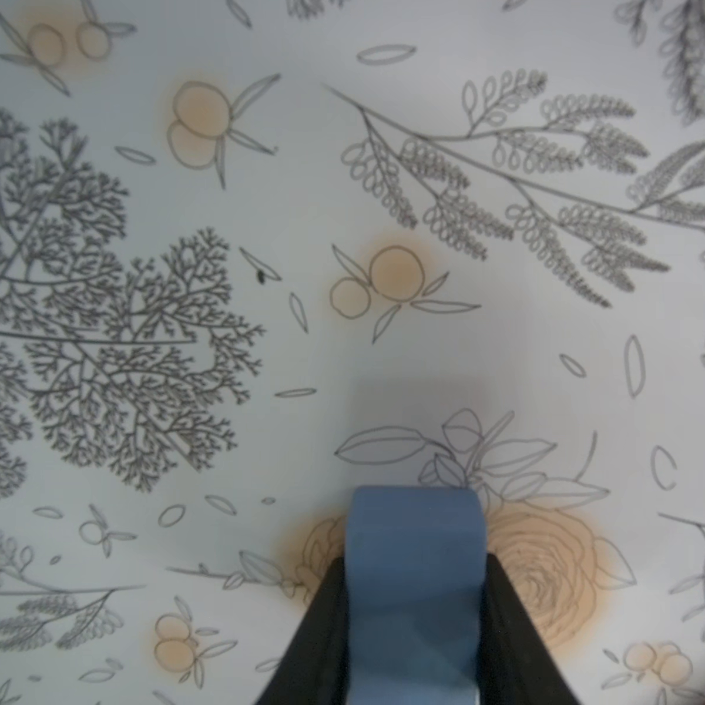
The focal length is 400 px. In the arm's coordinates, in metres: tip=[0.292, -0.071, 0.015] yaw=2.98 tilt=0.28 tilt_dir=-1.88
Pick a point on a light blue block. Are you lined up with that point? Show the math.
Light blue block: at (415, 579)
Where the gripper would land: (407, 575)
Offset right in the picture ≈ 0.001 m
Offset up in the picture ≈ 0.010 m
Picture right, in the arm's axes = (cos(yaw), sin(yaw)) = (cos(2.98), sin(2.98)) = (-0.987, 0.161)
Picture up, in the arm's axes = (-sin(yaw), cos(yaw)) = (-0.161, -0.987)
Move = offset right × picture right + offset up × picture up = 0.001 × (-0.987, 0.161) + 0.010 × (-0.161, -0.987) = (-0.003, -0.010) m
New position = tip + move = (0.292, -0.071) + (-0.003, -0.010) = (0.289, -0.081) m
Distance to move = √((-0.003)² + (-0.010)²) = 0.010 m
Lined up (within 0.02 m)? 0.010 < 0.02, so yes
